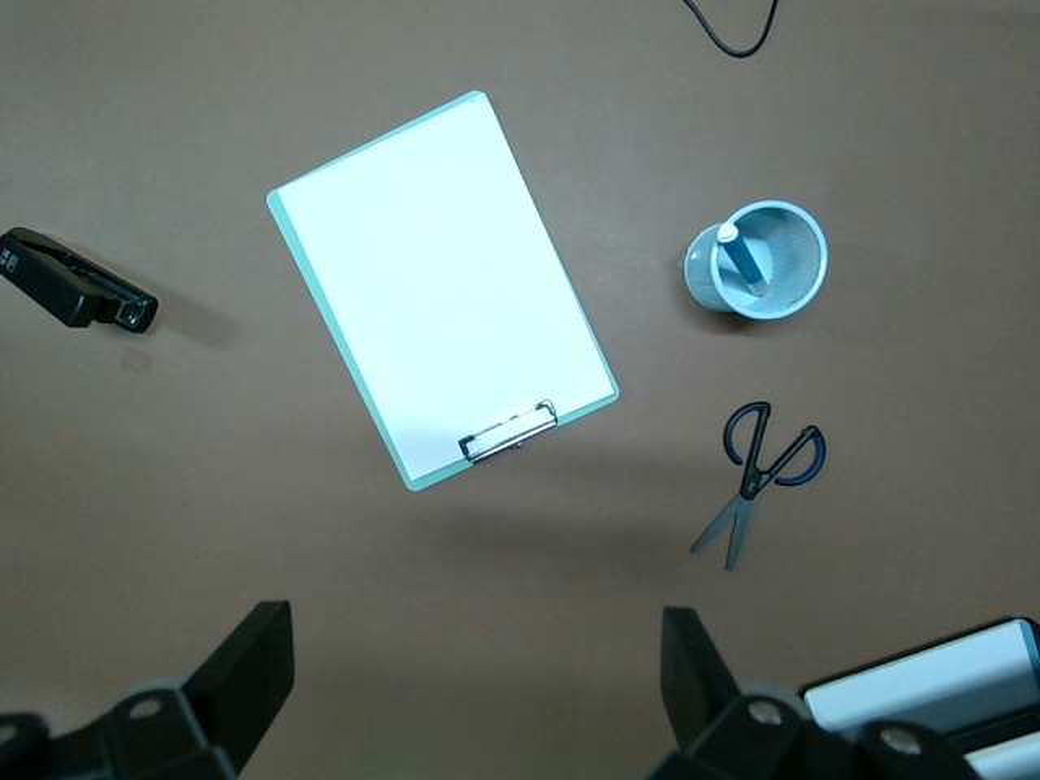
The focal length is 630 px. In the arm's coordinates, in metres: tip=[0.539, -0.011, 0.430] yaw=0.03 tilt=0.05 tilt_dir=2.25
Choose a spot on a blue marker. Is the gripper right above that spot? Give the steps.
Blue marker: at (736, 262)
Where the gripper would land: (521, 420)
Gap right in the picture ≈ 0.183 m
Gap up in the picture ≈ 0.139 m
Picture right, in the arm's axes = (cos(yaw), sin(yaw)) = (cos(0.03), sin(0.03)) = (1.000, 0.030)
Picture up, in the arm's axes = (-sin(yaw), cos(yaw)) = (-0.030, 1.000)
Move = gap right * picture right + gap up * picture up = 0.183 * (1.000, 0.030) + 0.139 * (-0.030, 1.000) = (0.179, 0.144) m
Goal = tip + move = (0.539, -0.011) + (0.179, 0.144) = (0.718, 0.133) m
Length of the move = sqrt(0.179^2 + 0.144^2) = 0.230 m
Lined up (within 0.02 m)? 0.230 >= 0.02, so no
